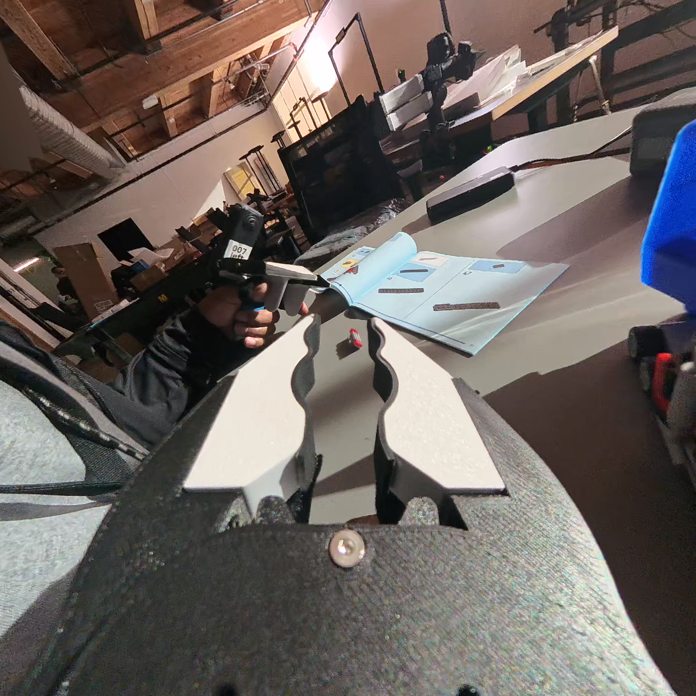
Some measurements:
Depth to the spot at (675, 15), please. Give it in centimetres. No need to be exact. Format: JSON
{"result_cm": 183}
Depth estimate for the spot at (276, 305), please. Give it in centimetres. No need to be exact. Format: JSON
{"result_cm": 36}
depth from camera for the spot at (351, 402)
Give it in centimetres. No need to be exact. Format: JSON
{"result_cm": 25}
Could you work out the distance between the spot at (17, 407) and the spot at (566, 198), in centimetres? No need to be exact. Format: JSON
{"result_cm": 58}
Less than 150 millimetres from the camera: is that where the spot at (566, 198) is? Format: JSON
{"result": false}
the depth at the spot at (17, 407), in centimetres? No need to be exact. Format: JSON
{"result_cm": 23}
